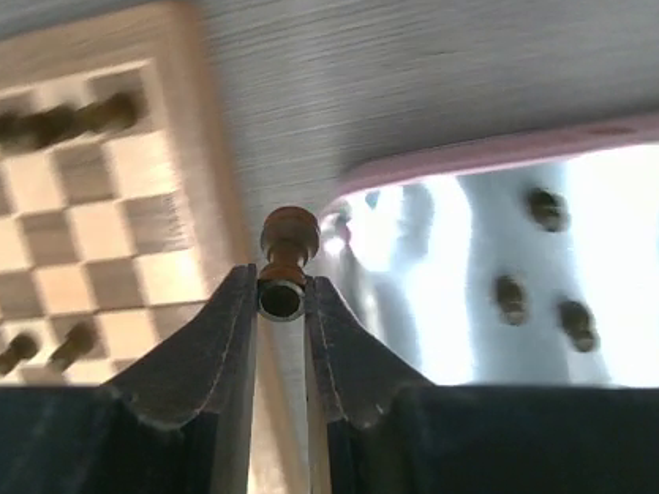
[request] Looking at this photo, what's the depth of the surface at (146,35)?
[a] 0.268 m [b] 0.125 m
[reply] a
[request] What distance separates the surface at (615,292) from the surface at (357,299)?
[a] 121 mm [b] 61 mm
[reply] a
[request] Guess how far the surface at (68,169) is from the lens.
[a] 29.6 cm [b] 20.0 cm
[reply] a
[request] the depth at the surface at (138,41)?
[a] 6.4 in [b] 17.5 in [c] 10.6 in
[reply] c
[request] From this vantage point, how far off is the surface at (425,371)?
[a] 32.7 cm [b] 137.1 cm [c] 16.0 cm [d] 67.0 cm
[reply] a
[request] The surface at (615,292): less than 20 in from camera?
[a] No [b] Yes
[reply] b
